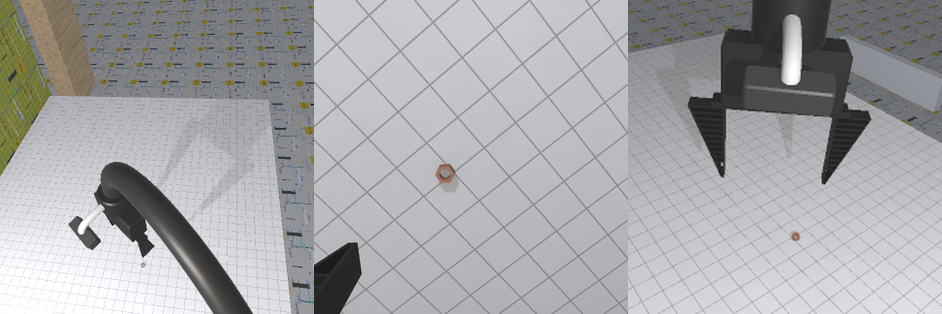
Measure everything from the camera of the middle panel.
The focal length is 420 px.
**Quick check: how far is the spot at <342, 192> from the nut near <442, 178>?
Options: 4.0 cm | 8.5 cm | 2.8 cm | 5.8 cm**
5.8 cm

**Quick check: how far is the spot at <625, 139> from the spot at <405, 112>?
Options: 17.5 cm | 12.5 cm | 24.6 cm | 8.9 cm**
12.5 cm

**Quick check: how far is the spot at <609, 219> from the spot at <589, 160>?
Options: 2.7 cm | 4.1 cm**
4.1 cm

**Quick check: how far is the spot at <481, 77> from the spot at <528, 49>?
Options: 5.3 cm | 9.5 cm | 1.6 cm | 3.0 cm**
3.0 cm

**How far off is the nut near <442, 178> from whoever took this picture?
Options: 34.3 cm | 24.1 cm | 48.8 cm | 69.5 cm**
24.1 cm

